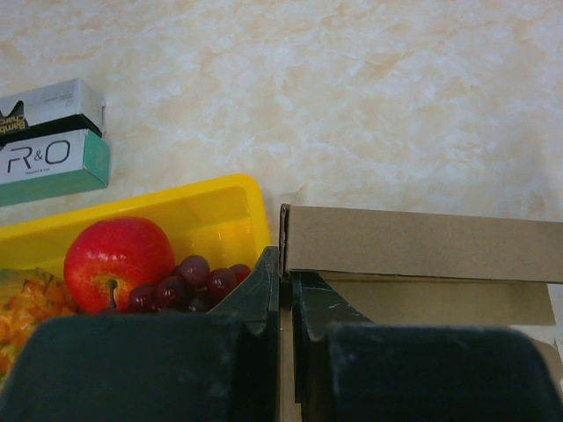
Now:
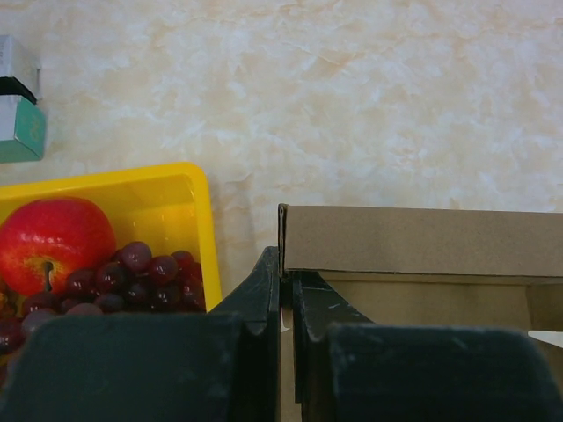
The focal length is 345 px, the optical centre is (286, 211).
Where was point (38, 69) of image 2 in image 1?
[102, 106]
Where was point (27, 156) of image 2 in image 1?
[94, 185]
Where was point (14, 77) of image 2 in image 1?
[82, 114]
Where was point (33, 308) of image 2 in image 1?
hidden
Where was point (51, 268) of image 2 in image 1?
[115, 286]
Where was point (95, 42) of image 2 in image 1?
[150, 76]
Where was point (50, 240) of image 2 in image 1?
[113, 257]
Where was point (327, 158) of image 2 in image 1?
[384, 161]
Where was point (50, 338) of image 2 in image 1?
on the gripper
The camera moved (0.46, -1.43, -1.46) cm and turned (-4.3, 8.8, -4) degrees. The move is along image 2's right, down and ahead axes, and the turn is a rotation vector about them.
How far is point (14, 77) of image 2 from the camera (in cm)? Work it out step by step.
Match in image 1: (82, 114)
Lens distortion: small
Without the rotation = (82, 114) rotated by (4.3, -8.8, 4) degrees = (5, 54)
Shift in y = 54 - 77 = -23 px
Pixels from centre = 54 - 211 = -157 px
Depth = (focal length * move down - pixels from centre * move ahead) / shift = (345 * (-1.43) - (-157) * (-1.46)) / (-23) = (-493.35 - 229.22) / (-23) = -722.57 / (-23) = 31.4 cm
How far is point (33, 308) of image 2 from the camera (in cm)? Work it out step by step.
Match in image 1: hidden, so can't triangulate
Estimated depth: about 20.5 cm
